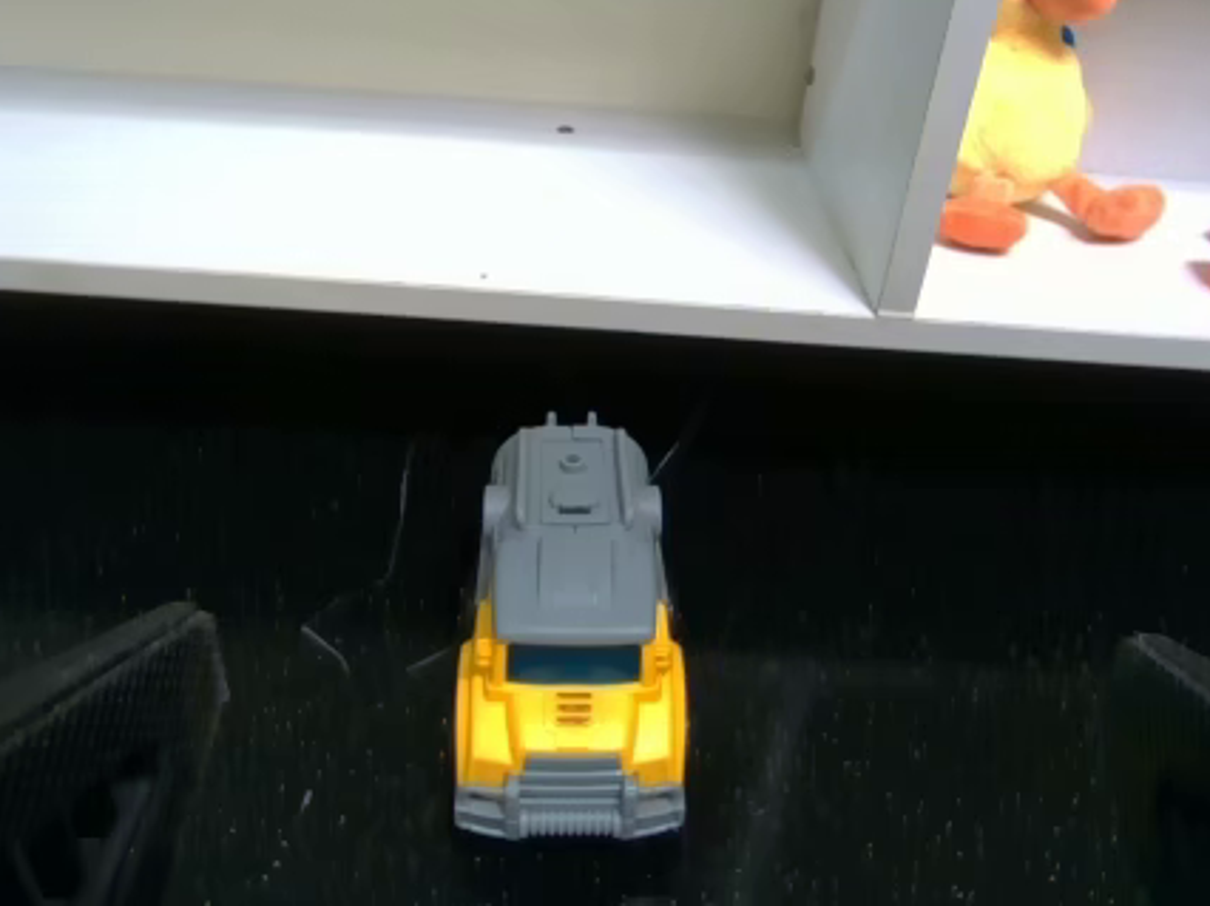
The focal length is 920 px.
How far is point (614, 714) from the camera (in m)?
0.215
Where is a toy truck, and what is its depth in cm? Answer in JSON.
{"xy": [572, 711], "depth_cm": 21.4}
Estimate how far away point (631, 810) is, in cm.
21.6
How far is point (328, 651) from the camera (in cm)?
28.5
